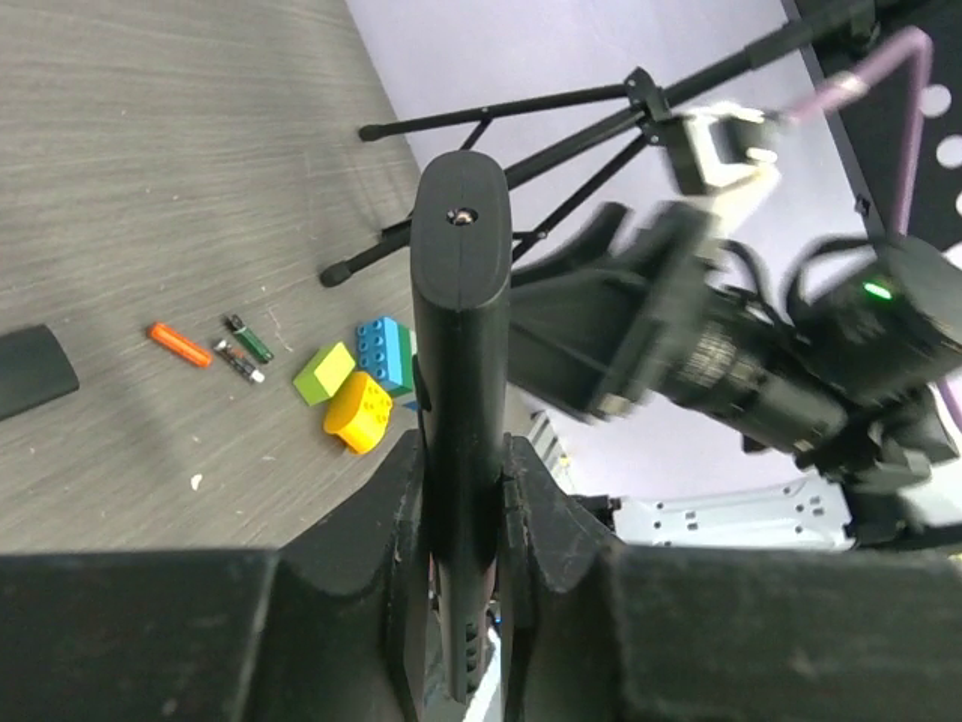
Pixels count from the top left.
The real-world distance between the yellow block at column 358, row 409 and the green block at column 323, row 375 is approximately 3.8 centimetres.
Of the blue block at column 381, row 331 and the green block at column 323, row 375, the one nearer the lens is the green block.
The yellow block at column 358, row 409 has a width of 4.9 centimetres.
